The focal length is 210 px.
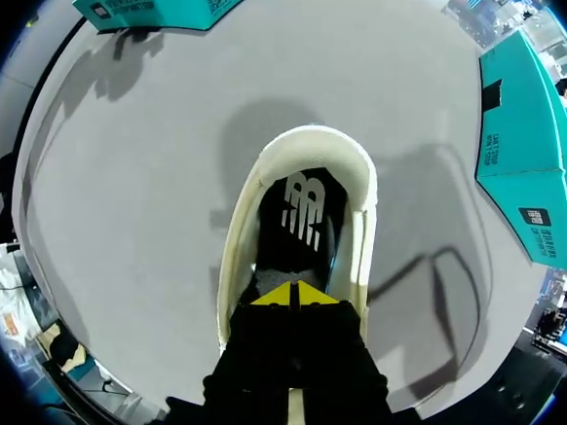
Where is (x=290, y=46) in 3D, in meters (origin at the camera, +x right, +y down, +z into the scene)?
(0.005, -0.187, 0.177)

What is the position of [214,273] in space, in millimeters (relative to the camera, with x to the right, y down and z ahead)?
(-67, 60, 188)

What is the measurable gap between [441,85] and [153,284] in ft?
1.438

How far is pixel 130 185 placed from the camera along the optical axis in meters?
0.184

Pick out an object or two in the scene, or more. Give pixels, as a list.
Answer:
- dark insole [299,209]

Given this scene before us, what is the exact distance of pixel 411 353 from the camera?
7.60 inches

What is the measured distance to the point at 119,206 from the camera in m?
0.185

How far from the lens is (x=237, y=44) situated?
6.95 inches

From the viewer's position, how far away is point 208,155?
18.3cm

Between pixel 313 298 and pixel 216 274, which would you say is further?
pixel 216 274

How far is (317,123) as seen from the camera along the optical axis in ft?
0.595

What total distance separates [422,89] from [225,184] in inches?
10.03

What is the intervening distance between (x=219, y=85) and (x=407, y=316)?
0.335 meters

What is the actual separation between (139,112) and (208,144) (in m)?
0.113

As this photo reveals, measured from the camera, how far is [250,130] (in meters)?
0.182

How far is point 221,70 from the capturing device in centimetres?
17.8

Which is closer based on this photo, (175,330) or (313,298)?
(313,298)
